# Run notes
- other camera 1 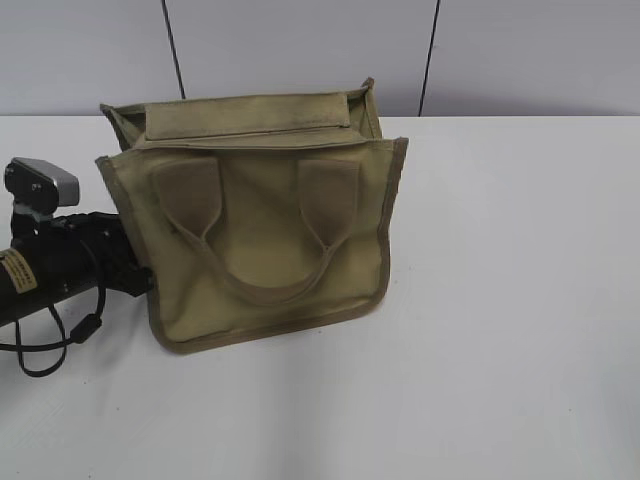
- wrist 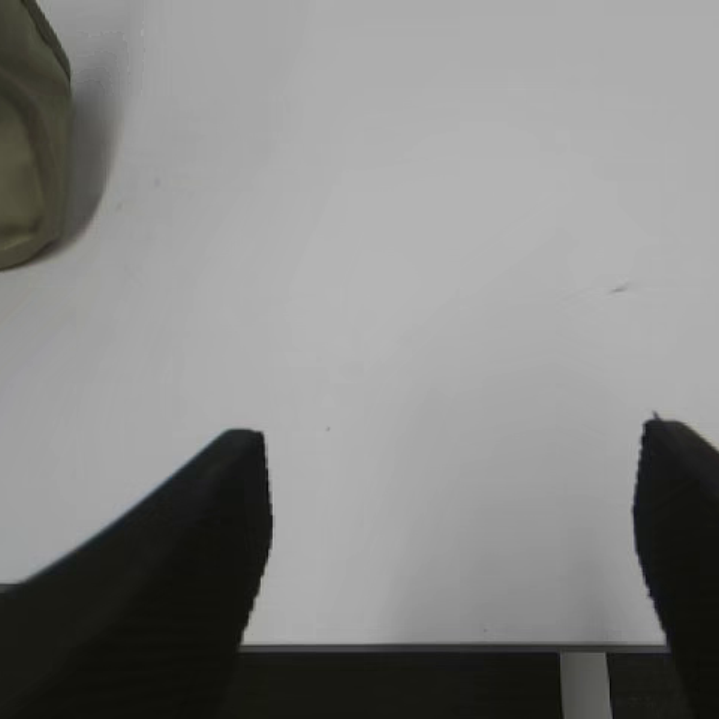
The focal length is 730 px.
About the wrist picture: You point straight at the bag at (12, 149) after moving 170 millimetres left and 18 millimetres up.
